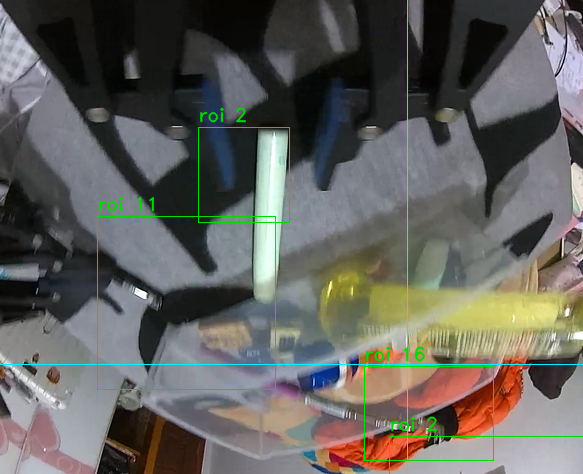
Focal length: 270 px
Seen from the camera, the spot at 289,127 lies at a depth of 134mm.
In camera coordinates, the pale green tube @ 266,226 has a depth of 147mm.
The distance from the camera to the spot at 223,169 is 101mm.
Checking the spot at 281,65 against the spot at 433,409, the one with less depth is the spot at 281,65.
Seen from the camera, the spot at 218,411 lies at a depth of 202mm.
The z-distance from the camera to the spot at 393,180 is 150mm.
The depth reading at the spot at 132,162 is 135mm.
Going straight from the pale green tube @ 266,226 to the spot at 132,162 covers 91mm.
